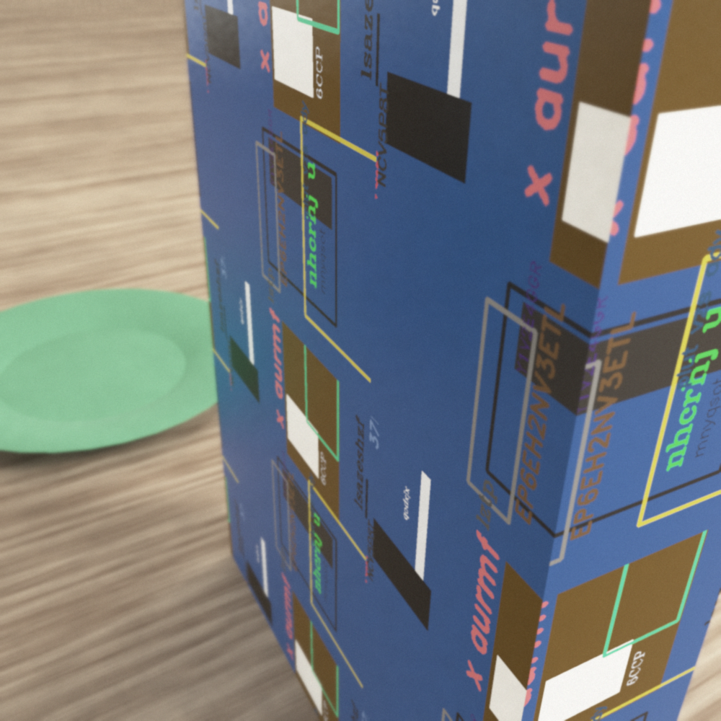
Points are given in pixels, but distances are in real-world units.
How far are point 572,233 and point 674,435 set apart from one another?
46mm

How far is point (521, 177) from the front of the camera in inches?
4.79

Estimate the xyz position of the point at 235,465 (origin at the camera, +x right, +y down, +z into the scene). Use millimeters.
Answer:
(-50, 42, 323)

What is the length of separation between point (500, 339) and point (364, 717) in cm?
16.0

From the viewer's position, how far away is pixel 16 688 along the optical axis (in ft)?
1.001

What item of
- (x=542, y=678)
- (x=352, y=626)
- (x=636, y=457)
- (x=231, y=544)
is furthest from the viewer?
(x=231, y=544)

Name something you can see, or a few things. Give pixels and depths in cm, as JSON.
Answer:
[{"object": "plate", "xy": [102, 368], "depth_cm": 50.1}]

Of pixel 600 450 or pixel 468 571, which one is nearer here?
pixel 600 450

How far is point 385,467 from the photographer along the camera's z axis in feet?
0.626

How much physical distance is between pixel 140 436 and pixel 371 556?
24.2 centimetres

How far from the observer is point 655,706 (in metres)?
0.187

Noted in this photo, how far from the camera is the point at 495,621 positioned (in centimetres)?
16.0

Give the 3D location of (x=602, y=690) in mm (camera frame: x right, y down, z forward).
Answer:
(51, 70, 170)

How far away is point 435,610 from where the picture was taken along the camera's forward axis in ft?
0.603

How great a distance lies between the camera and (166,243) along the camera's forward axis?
689 mm

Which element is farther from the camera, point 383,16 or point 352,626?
point 352,626

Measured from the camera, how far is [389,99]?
151 mm

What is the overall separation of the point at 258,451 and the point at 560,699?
0.495ft
